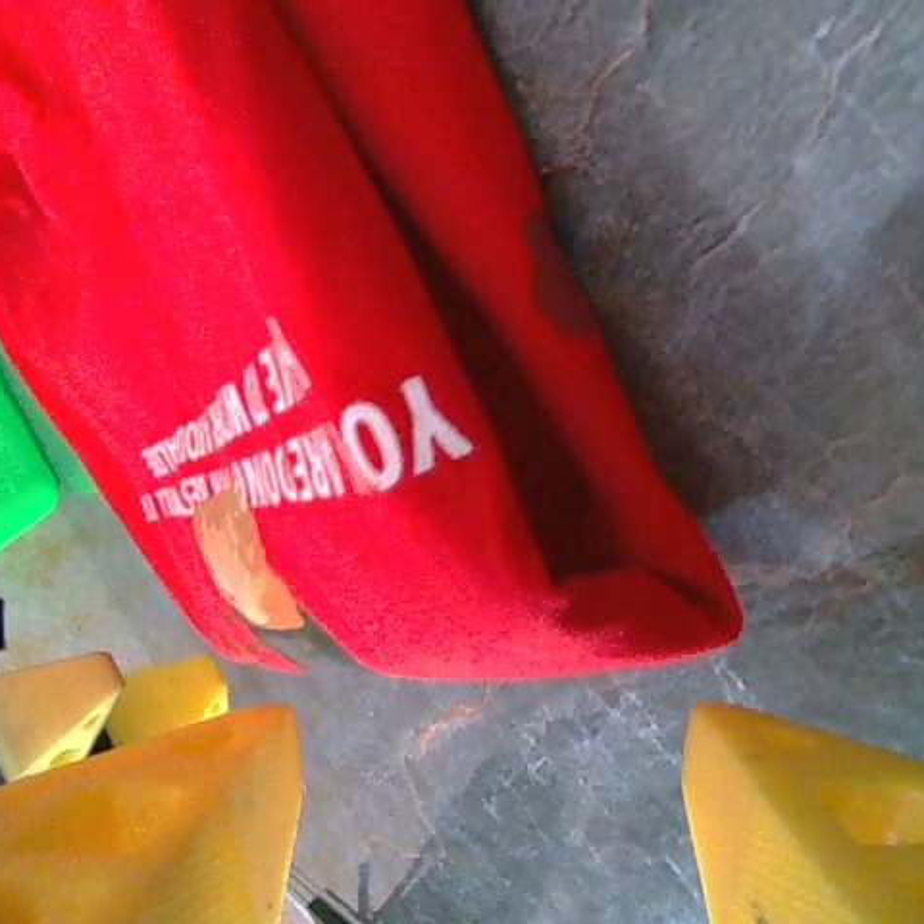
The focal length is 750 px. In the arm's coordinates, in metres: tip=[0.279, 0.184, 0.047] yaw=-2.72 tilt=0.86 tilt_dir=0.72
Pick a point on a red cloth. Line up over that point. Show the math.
Red cloth: pixel (270, 116)
Spot straight below the gripper: (646, 610)
Gap right in the picture ≈ -0.042 m
Gap up in the picture ≈ 0.064 m
Picture right, in the arm's axes = (cos(yaw), sin(yaw)) = (cos(-2.72), sin(-2.72)) = (-0.912, -0.409)
Picture up, in the arm's axes = (-sin(yaw), cos(yaw)) = (0.409, -0.912)
Move = gap right × picture right + gap up × picture up = -0.042 × (-0.912, -0.409) + 0.064 × (0.409, -0.912) = (0.064, -0.041) m
New position = tip + move = (0.279, 0.184) + (0.064, -0.041) = (0.343, 0.143) m
Distance to move = √(0.064² + (-0.041)²) = 0.076 m
Lined up already (within 0.02 m)? 0.076 ≥ 0.02, so no
